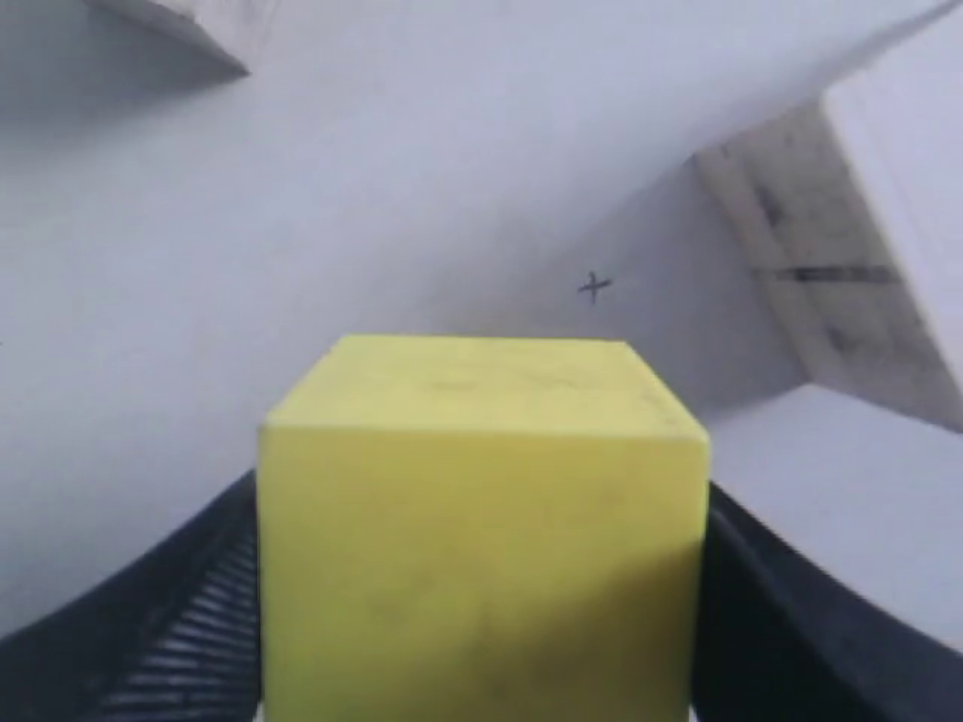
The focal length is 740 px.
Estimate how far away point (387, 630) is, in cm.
10.0
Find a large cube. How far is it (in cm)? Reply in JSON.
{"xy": [888, 226], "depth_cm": 14.8}
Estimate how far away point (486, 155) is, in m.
0.22
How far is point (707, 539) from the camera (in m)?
0.10
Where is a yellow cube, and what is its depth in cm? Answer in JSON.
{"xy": [482, 498], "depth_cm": 9.7}
